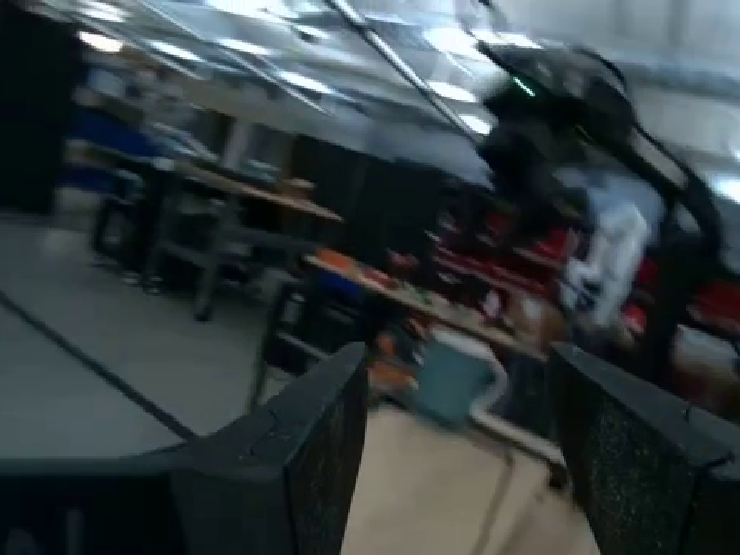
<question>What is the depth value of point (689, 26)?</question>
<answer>~322.2 cm.</answer>
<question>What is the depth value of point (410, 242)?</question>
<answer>~468.5 cm.</answer>
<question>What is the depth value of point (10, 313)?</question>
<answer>~299.7 cm.</answer>
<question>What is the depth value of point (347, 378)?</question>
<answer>~8.6 cm.</answer>
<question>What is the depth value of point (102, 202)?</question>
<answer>~456.8 cm.</answer>
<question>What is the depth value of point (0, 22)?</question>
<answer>~389.8 cm.</answer>
